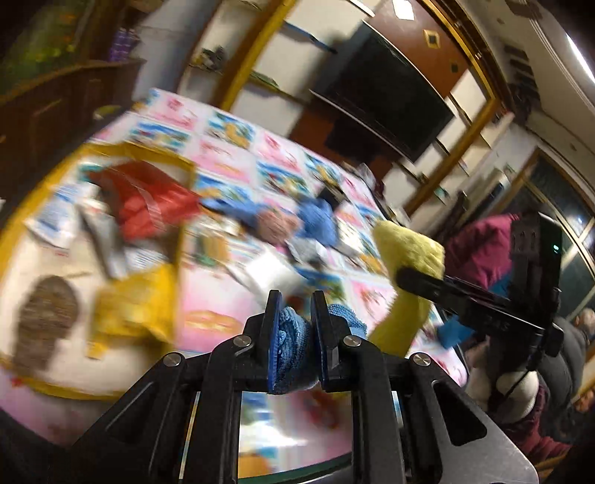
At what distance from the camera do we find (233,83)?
3.963 ft

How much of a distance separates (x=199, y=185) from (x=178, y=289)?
22.0 centimetres

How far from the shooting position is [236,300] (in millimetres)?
232

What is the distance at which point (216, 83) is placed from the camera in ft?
3.92

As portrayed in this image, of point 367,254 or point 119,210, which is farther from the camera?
point 367,254

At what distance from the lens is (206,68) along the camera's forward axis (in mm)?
1039

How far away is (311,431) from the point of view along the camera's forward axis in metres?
0.16

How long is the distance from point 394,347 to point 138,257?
24.2 cm

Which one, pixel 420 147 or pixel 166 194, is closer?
pixel 166 194

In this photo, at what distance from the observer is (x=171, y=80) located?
113.0 cm

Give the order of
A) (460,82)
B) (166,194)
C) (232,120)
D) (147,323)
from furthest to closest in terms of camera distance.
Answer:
(460,82), (232,120), (166,194), (147,323)

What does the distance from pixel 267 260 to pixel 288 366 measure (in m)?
0.20

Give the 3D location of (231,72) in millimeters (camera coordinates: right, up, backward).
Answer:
(-411, 1105, -1138)

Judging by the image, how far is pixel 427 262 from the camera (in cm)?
17.3

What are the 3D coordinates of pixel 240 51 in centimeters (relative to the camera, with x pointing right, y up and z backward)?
(-34.5, 121.3, -103.8)

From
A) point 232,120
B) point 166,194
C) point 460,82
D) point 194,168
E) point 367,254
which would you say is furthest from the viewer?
point 460,82

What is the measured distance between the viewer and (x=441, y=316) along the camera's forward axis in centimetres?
45.5

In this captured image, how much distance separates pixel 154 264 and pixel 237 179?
25.5 cm

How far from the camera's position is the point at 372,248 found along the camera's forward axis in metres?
0.49

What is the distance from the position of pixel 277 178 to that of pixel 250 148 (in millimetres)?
119

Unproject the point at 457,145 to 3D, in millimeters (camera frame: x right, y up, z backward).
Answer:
(1779, 1070, -1878)

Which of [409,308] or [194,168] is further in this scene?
[194,168]

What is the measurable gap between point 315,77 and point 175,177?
61.21 inches
